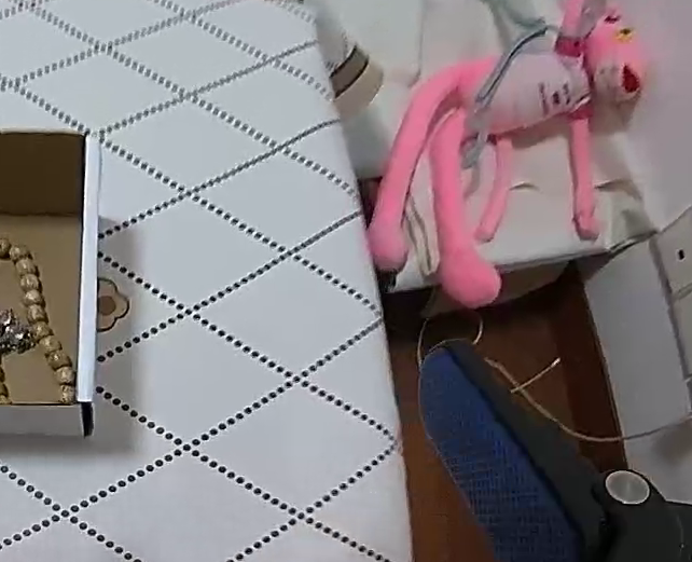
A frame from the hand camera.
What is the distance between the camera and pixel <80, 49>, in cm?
roughly 36.3 centimetres
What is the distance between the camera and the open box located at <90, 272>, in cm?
roughly 23.9 centimetres
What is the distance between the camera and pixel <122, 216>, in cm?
roughly 33.0 centimetres
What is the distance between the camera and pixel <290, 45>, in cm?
roughly 41.5 centimetres
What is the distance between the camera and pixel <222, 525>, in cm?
roughly 28.8 centimetres
